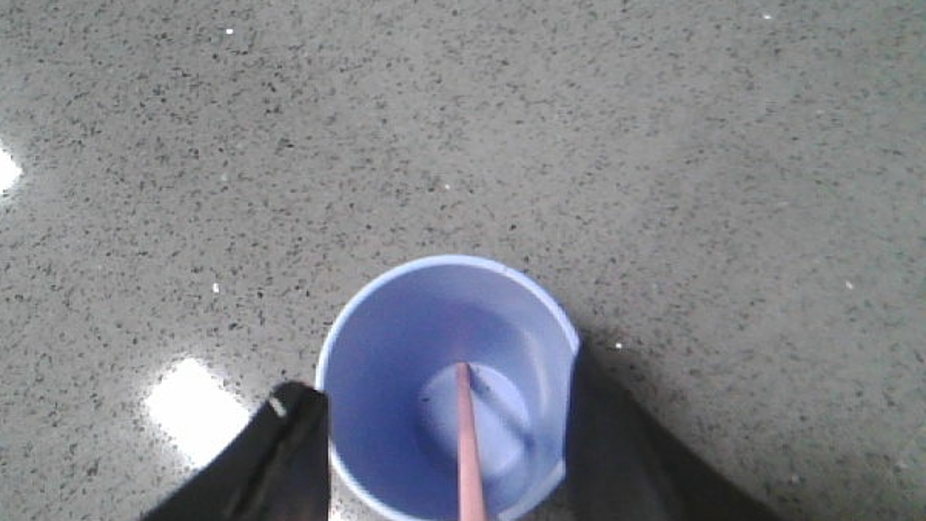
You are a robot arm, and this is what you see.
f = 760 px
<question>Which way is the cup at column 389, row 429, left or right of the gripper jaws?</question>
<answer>Left, I think.</answer>
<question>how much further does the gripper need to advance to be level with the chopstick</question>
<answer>The chopstick is 3.1 in ahead.</answer>
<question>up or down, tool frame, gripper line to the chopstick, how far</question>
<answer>Move 2.8 in down.</answer>
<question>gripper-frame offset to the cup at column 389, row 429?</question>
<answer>The gripper should go 0.7 in left, 3.7 in down and 5.2 in forward.</answer>
